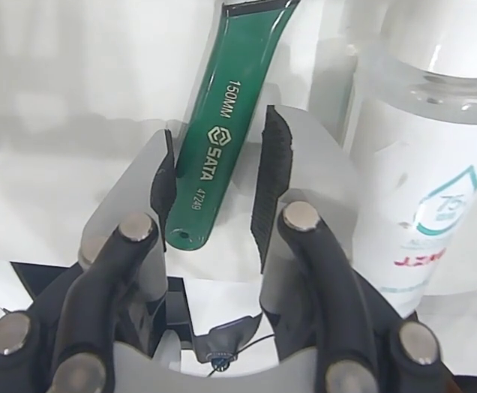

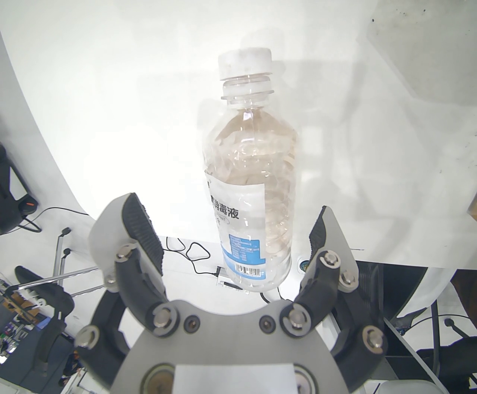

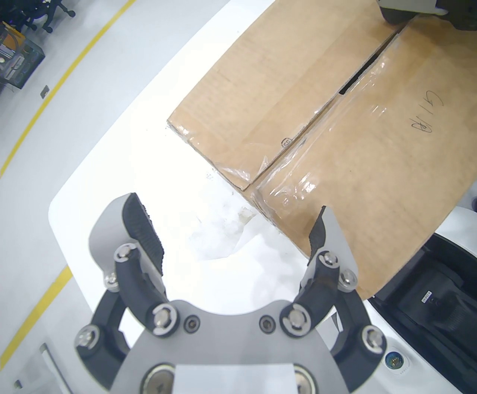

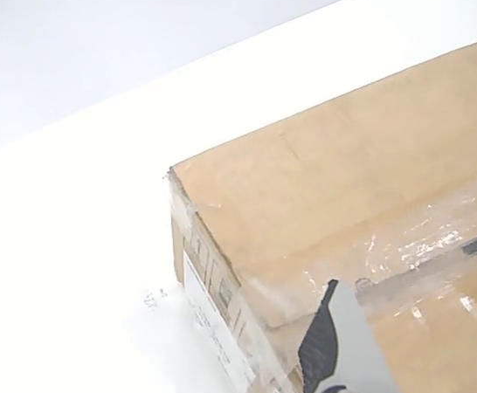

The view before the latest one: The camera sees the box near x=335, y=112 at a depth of 14.5 cm.
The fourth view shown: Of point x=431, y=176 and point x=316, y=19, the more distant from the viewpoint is point x=316, y=19.
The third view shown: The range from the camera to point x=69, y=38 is 154.0 cm.
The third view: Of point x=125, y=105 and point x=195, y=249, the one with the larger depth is point x=125, y=105.
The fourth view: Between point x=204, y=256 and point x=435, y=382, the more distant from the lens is point x=204, y=256.
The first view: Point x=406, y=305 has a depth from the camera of 12.8 cm.
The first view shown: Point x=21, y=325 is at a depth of 7.2 cm.
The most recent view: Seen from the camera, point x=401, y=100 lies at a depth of 32.1 cm.
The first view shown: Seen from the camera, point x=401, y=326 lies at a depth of 7.5 cm.
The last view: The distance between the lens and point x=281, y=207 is 27.0 cm.
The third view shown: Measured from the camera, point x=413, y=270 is 54.6 cm away.
